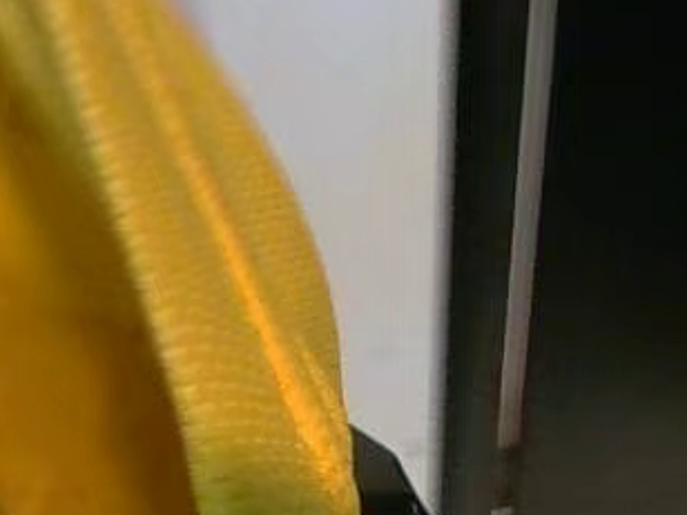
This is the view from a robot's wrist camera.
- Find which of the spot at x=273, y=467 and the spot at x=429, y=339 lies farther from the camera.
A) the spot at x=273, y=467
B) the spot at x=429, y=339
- B) the spot at x=429, y=339
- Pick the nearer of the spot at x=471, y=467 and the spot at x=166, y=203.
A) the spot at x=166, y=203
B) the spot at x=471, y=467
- A) the spot at x=166, y=203
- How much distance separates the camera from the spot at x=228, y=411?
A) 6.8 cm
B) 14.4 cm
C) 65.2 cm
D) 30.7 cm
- A) 6.8 cm
